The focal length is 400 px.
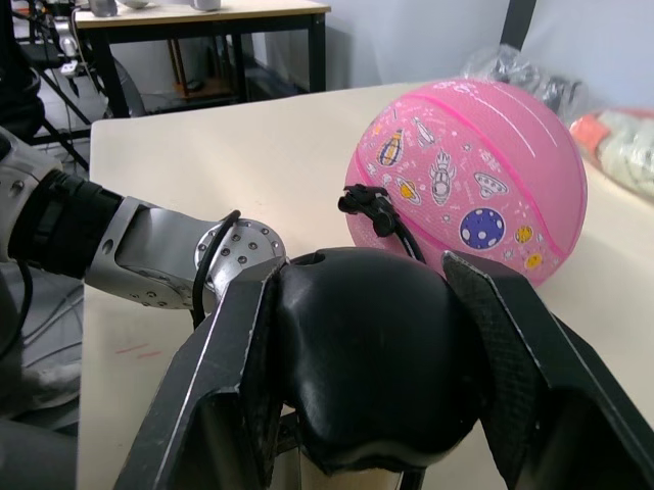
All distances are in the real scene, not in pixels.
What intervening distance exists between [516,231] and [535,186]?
2.9cm

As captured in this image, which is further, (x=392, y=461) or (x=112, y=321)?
(x=112, y=321)

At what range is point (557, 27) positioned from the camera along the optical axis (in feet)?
2.665

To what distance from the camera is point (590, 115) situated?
1.795 feet

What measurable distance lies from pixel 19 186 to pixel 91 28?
4.141 ft

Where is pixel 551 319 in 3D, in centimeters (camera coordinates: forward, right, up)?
(6.5, 3.6, -1.3)

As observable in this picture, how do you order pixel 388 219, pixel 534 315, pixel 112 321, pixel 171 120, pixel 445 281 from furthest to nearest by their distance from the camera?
pixel 171 120, pixel 112 321, pixel 388 219, pixel 445 281, pixel 534 315

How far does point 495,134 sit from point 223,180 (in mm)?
354

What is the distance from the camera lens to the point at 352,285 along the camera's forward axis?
76 millimetres

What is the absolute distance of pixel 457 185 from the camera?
9.28 inches

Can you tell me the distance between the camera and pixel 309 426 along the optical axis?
6.3 cm

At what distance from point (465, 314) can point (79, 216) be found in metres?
0.232

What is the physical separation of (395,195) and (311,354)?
0.638 ft

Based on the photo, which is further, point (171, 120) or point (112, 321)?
point (171, 120)

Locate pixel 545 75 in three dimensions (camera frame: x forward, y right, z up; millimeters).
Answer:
(627, 344, 261)

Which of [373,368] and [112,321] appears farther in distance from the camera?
[112,321]

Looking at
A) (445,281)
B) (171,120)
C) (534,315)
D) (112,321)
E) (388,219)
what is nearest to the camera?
(534,315)

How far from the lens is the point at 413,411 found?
6.5cm

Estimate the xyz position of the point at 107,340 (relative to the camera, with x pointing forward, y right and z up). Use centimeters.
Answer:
(30.7, -16.8, -7.7)

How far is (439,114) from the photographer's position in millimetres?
251

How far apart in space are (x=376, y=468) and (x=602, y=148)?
1.872 feet

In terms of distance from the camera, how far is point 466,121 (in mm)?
244

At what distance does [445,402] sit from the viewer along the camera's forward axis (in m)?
0.066
